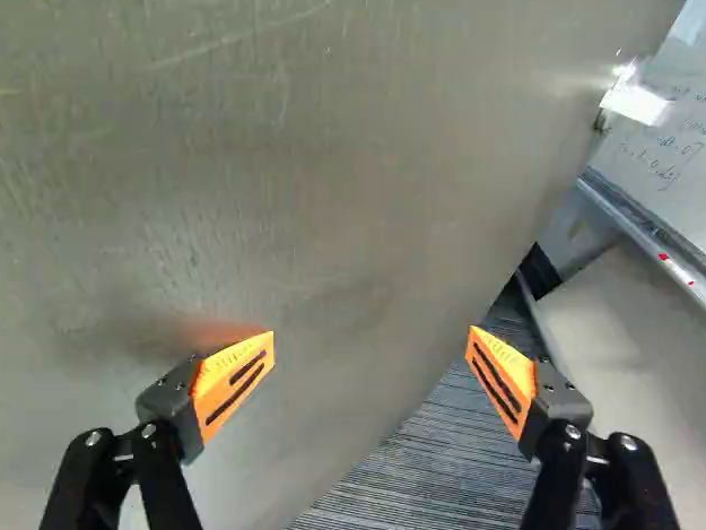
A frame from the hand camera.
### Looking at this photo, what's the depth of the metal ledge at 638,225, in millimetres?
The metal ledge at 638,225 sits about 828 millimetres away.

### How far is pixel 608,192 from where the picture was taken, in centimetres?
It's roughly 99.4 centimetres from the lens.

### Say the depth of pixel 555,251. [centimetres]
163.7 centimetres, roughly.

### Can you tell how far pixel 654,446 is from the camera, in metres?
About 0.734 metres.

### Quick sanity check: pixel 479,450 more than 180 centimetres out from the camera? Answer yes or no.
No

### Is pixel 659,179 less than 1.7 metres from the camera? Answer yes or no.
Yes

